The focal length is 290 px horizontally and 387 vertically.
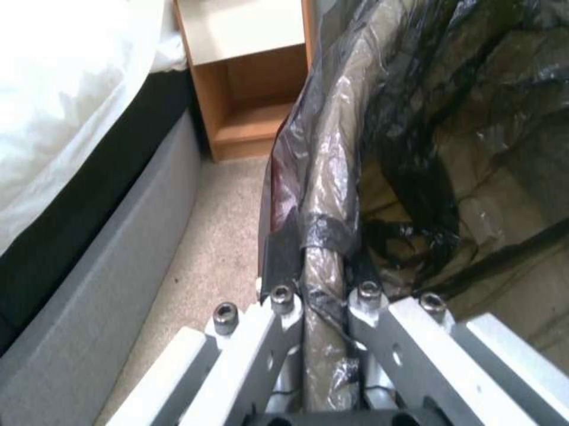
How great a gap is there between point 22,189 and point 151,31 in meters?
0.357

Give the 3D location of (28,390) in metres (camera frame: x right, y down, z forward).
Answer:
(-0.364, 0.190, 0.406)

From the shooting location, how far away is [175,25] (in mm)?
881

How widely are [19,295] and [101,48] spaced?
1.080ft

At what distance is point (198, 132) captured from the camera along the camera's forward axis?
108.9 cm

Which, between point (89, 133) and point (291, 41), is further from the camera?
point (291, 41)

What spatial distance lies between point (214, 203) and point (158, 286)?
0.298 metres

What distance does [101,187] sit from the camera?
1.818 feet

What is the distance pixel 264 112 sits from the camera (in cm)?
121.6

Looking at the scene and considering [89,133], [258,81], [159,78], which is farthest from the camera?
[258,81]

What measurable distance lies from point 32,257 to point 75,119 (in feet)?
0.560

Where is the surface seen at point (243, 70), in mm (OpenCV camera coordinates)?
(-179, -477, 1274)

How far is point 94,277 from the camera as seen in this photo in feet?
1.685

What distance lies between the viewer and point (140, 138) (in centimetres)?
67.6

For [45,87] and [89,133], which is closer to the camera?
[45,87]

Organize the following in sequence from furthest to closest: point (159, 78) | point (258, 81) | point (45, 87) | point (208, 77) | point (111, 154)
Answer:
point (258, 81) → point (208, 77) → point (159, 78) → point (111, 154) → point (45, 87)

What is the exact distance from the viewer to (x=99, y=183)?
0.549 meters

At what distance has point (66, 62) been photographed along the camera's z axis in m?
0.444

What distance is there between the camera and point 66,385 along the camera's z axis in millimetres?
460

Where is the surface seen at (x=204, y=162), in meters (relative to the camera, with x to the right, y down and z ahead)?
(-0.306, -0.150, 1.112)

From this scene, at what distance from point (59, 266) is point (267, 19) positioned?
70.9 centimetres

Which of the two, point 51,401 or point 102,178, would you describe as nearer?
point 51,401

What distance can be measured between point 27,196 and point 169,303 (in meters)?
0.365
